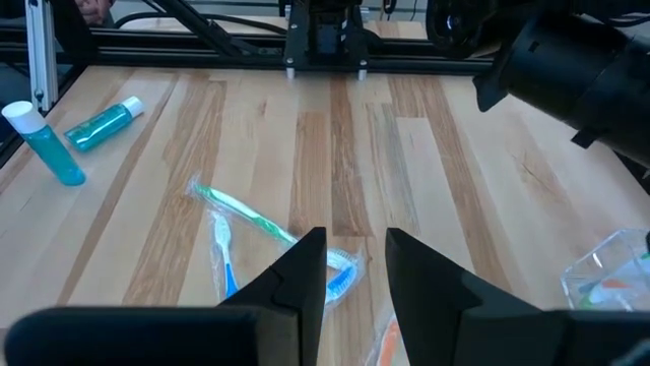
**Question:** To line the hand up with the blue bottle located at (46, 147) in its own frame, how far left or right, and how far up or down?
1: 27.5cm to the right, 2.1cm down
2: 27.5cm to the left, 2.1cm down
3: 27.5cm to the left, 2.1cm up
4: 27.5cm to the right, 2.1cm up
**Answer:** 2

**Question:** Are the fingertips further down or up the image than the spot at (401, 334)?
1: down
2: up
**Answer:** 2

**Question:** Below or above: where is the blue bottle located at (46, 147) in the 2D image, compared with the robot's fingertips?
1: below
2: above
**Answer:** 2

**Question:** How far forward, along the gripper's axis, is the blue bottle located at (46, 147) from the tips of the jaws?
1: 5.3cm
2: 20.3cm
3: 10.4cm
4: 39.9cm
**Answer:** 2

